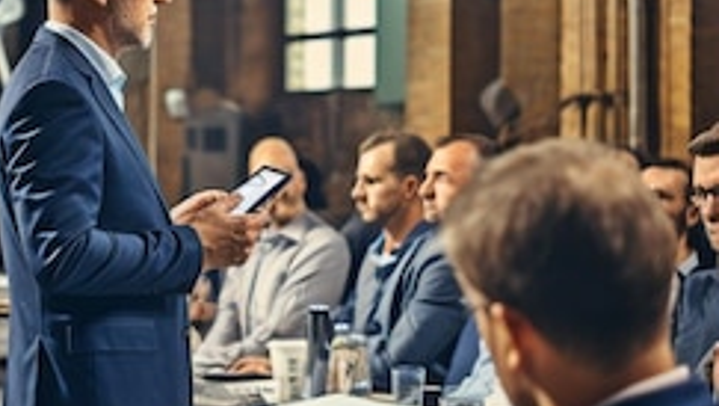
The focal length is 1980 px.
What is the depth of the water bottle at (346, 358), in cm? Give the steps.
Endpoints: (348, 331), (348, 395)
Real size ≈ 13.1 cm
Size in the image = 395 - 331 = 64 px
Distance = focal length × real size / size in the image = 1980 × 13.1 / 64 = 405.3 cm
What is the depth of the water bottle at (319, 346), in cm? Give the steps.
Endpoints: (322, 306), (316, 397)
Real size ≈ 19.4 cm
Size in the image = √((322 - 316)² + (397 - 306)²) = 91 px
Distance = focal length × real size / size in the image = 1980 × 19.4 / 91 = 422.1 cm
